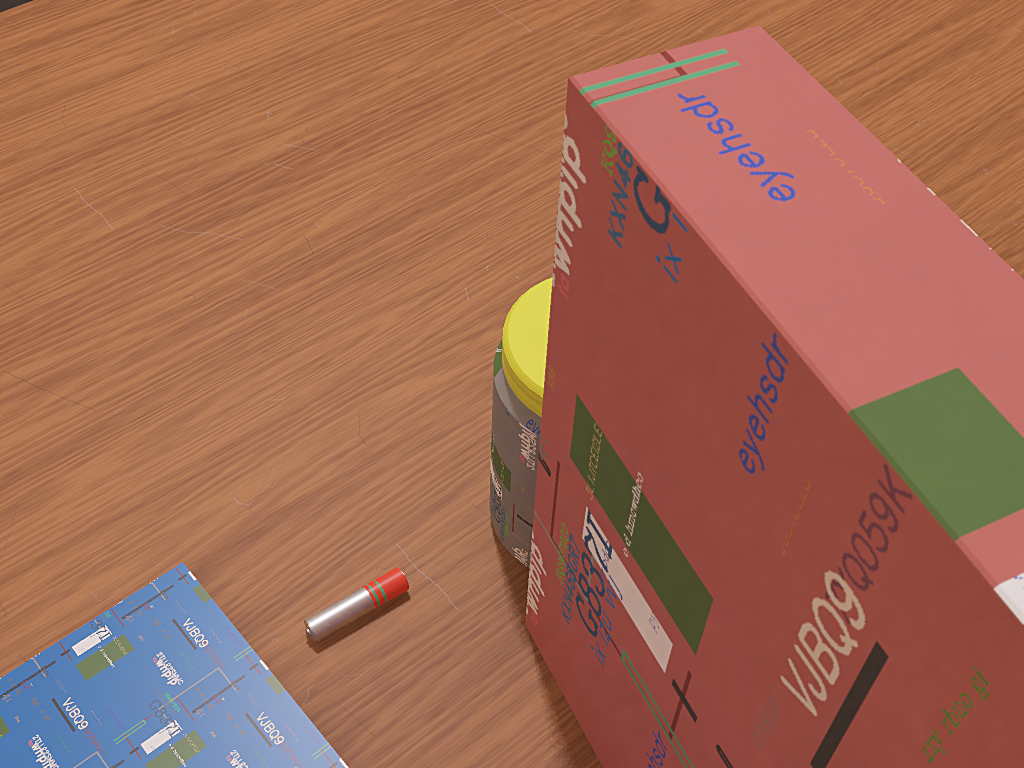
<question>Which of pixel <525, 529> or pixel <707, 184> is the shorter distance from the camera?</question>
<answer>pixel <707, 184></answer>
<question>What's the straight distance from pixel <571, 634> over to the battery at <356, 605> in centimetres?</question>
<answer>10 cm</answer>
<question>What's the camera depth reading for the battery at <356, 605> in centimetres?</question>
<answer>49 cm</answer>
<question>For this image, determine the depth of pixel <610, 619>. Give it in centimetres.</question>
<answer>40 cm</answer>
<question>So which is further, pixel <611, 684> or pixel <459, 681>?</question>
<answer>pixel <459, 681></answer>
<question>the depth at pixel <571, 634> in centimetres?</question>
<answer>44 cm</answer>
